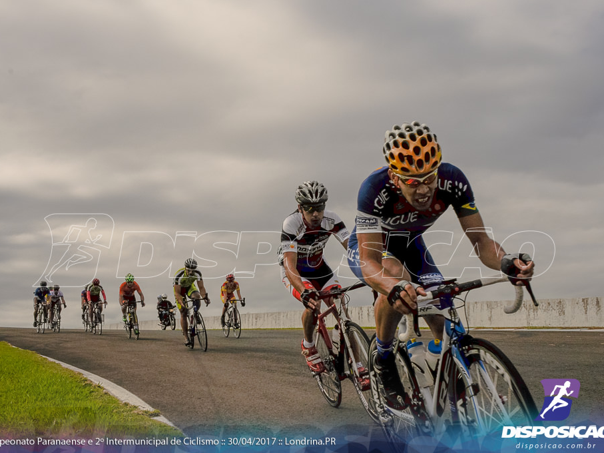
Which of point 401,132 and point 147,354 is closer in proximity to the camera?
point 401,132

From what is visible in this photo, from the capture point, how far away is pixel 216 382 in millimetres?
8769

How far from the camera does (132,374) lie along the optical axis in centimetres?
995

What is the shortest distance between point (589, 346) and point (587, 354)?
142cm

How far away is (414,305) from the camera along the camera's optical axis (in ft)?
11.2

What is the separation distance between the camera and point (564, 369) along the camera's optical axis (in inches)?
361

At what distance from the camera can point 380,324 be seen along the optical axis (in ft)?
14.5

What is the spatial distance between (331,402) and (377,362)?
2.45 m

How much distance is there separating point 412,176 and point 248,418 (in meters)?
3.63

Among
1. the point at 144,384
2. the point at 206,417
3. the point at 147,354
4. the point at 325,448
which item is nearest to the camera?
the point at 325,448

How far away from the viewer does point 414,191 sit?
3.92 meters

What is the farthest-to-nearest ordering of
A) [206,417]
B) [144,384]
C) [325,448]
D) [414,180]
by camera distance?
1. [144,384]
2. [206,417]
3. [325,448]
4. [414,180]

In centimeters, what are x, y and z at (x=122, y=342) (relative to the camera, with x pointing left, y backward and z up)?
(542, -1721, -351)

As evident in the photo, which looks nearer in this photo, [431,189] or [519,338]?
[431,189]

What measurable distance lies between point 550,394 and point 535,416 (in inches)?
14.5

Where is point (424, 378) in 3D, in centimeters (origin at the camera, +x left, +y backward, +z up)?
(-90, -422, -112)

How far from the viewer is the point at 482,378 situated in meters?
3.46

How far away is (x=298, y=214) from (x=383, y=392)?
108 inches

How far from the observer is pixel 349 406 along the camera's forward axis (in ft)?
22.1

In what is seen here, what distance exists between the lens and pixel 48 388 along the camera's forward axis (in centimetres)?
828

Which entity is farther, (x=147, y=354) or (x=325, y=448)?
(x=147, y=354)

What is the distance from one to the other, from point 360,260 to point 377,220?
1.06ft

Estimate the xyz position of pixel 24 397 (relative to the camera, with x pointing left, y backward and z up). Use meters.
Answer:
(3.75, -7.66, -2.31)
